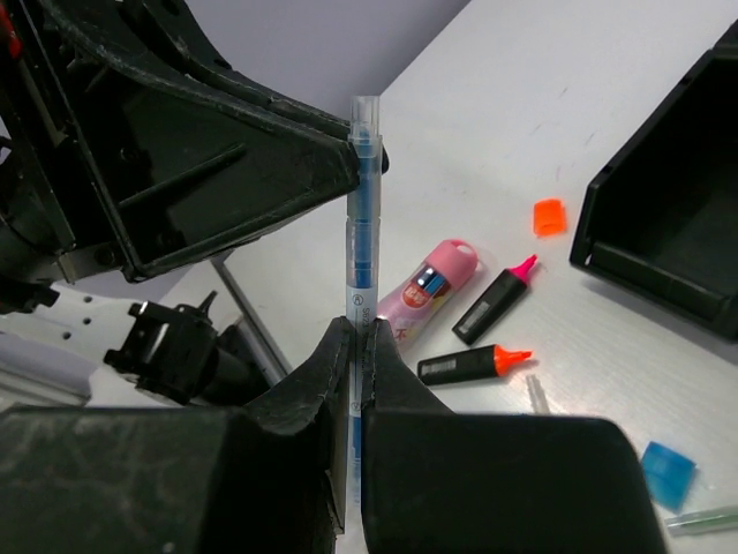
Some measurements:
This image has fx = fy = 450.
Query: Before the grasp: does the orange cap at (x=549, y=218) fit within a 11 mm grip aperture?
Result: No
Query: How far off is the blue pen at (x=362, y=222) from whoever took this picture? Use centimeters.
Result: 13.0
